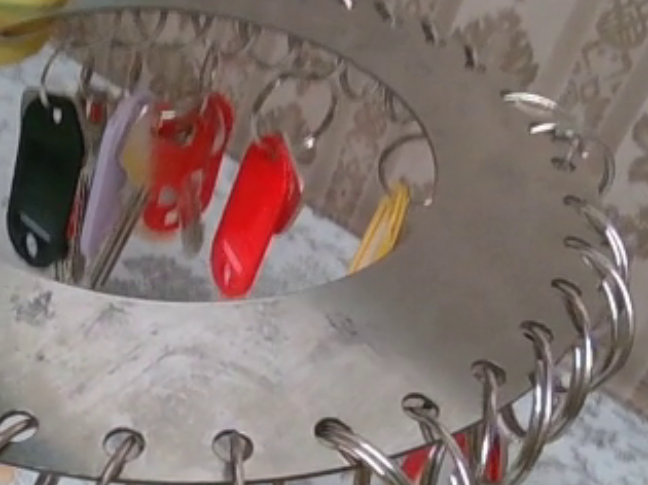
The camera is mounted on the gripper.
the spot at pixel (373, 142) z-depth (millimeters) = 662
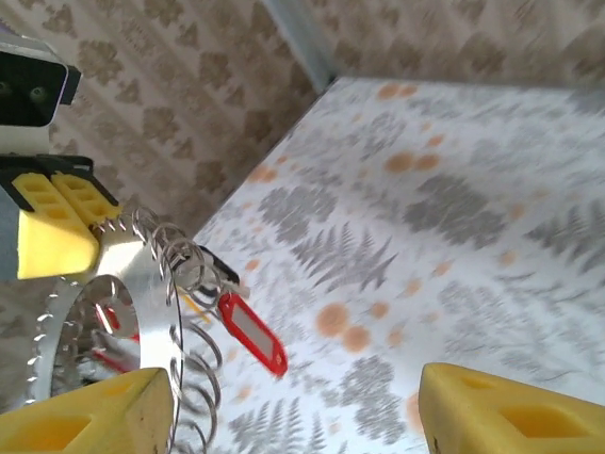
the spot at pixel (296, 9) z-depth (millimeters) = 772
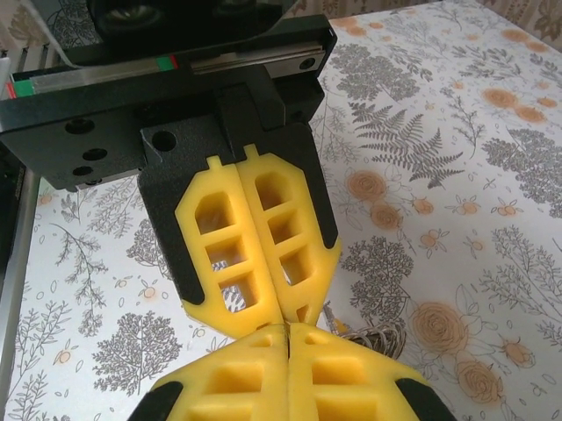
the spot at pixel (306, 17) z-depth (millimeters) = 118
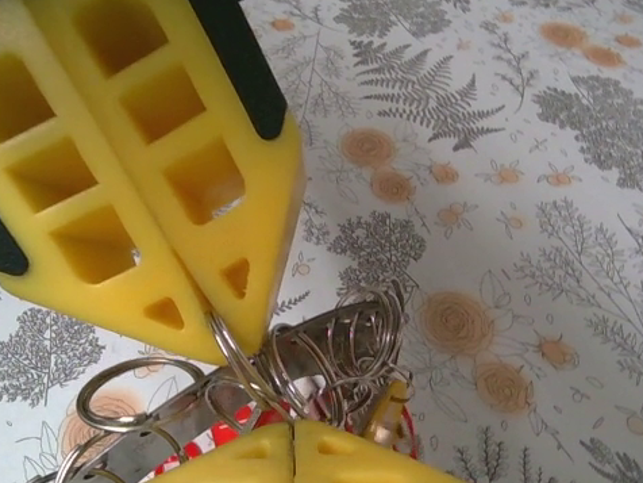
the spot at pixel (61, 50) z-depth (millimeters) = 70
